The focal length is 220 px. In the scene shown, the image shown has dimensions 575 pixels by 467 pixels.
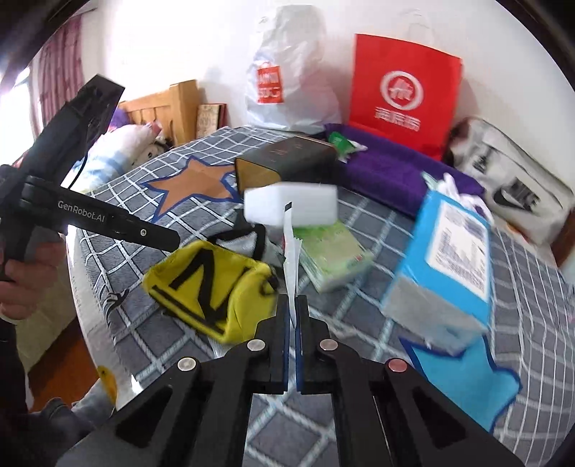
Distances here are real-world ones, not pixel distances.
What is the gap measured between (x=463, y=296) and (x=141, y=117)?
5.547ft

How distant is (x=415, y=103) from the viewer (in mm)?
327

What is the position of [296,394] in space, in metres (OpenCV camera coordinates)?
(0.003, 0.105, 0.129)

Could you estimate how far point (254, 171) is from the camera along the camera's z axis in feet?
0.786

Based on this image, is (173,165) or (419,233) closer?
(419,233)

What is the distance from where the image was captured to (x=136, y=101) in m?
0.959

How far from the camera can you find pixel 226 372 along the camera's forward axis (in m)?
0.061

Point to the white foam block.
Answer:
(314, 204)

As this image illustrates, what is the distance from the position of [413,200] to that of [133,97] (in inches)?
74.06

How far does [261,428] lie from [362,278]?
0.155 metres

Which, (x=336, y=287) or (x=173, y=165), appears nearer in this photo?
(x=336, y=287)

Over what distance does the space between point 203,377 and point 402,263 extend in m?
0.144

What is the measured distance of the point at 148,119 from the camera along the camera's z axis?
3.254 ft

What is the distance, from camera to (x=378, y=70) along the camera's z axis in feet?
1.071

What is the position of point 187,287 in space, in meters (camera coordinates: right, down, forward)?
(-0.086, 0.035, 0.166)

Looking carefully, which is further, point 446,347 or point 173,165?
point 173,165

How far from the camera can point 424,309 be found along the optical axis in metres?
0.139

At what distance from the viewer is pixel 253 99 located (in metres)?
0.468
